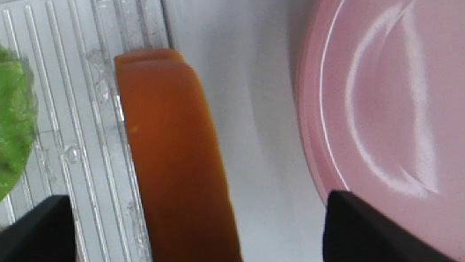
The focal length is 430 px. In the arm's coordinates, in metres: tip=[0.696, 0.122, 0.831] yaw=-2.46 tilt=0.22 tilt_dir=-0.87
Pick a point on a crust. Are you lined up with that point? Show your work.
Crust: pixel (181, 182)
Where the gripper would land: (197, 224)
Error right in the picture: about -0.004 m
Error up in the picture: about 0.021 m
Picture right, in the arm's axes = (cos(yaw), sin(yaw)) = (cos(-2.46), sin(-2.46)) = (-0.777, -0.630)
Picture up, in the arm's axes = (-sin(yaw), cos(yaw)) = (0.630, -0.777)
Move = error right * picture right + error up * picture up = -0.004 * (-0.777, -0.630) + 0.021 * (0.630, -0.777) = (0.016, -0.014) m
Goal = tip + move = (0.696, 0.122) + (0.016, -0.014) = (0.712, 0.108) m
Distance to move = sqrt(0.016^2 + (-0.014)^2) = 0.021 m
Lined up (within 0.02 m)? 0.021 >= 0.02, so no
